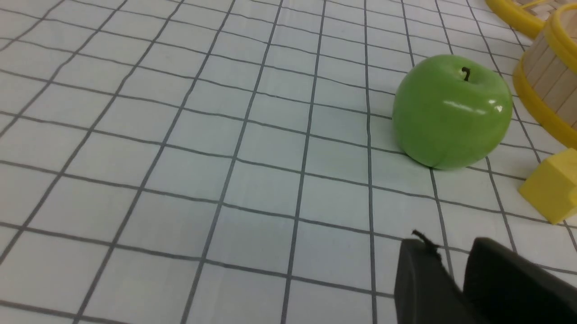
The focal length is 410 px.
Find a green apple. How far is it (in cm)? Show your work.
Pixel: (453, 101)
Edge pixels: (398, 88), (502, 139)
Size in the image = sqrt((502 - 398)^2 + (139 - 88)^2) = 116 px
Actual size: about 7.6 cm
Distance from the camera = focal length * actual size / size in the image = 410 * 7.6 / 116 = 26.9 cm
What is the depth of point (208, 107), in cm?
30.3
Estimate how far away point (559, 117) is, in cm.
35.5
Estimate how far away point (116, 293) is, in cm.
19.9
